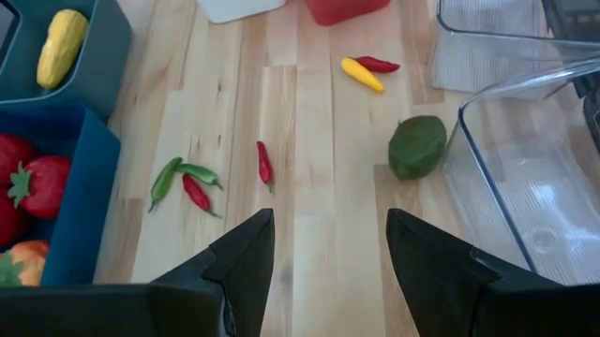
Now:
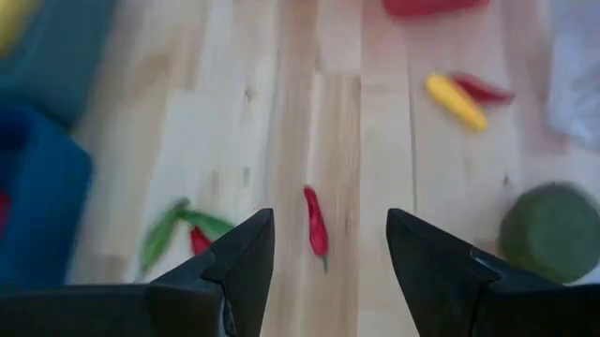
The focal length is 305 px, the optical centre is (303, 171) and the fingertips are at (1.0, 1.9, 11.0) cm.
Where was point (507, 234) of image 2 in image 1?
[390, 154]
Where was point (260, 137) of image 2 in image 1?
[228, 114]
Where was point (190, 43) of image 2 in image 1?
[180, 58]
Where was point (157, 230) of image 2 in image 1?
[162, 179]
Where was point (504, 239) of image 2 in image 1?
[391, 159]
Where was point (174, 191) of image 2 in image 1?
[173, 154]
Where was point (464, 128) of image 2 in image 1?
[368, 92]
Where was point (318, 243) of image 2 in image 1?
[266, 177]
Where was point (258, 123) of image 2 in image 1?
[226, 105]
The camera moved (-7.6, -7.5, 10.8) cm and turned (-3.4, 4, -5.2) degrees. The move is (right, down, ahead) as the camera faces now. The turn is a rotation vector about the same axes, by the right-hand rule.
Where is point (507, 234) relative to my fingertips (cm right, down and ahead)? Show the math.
Same point in image 1: (390, 154)
Lens distortion: small
Corrected for the turn = (390, 154) rotated by (3.4, -4, 5.2) degrees = (370, 143)
Shift in x = 370 - 507 = -137 px
Pixels from centre = 370 - 303 = 67 px
Depth = (focal length × move right - pixels from centre × move ahead) / shift = (305 × (-7.6) - 67 × 10.8) / (-137) = (-2318 - 723.6) / (-137) = -3041.6 / (-137) = 22.2 cm
Right of the camera ≈ 15.1 cm
Down from the camera ≈ 4.6 cm
From the fingertips = (right, down, depth) - fingertips = (15.1, 4.6, 22.2) - (1.0, 1.9, 11.0) = (14.1, 2.7, 11.2) cm
Between the fingers? no
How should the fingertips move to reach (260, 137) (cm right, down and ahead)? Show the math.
Same point in image 1: (228, 114)
Lens distortion: small
Corrected for the turn = (228, 114) rotated by (3.4, -4, 5.2) degrees = (210, 86)
Shift in y = 86 - 137 = -51 px
Pixels from centre = 86 - 171 = -85 px
Depth = (focal length × move down - pixels from centre × move ahead) / shift = (305 × (-7.5) - (-85) × 10.8) / (-51) = (-2287.5 - (-918)) / (-51) = -1369.5 / (-51) = 26.9 cm
Right of the camera = (x - centre x) × depth / focal length = (260 - 303) × 26.9 / 305 = -3.8 cm
Down from the camera = (y - centre y) × depth / focal length = (137 - 171) × 26.9 / 305 = -3.0 cm
From the fingertips = (right, down, depth) - fingertips = (-3.8, -3.0, 26.9) - (1.0, 1.9, 11.0) = (-4.8, -4.9, 15.9) cm
Between the fingers? no
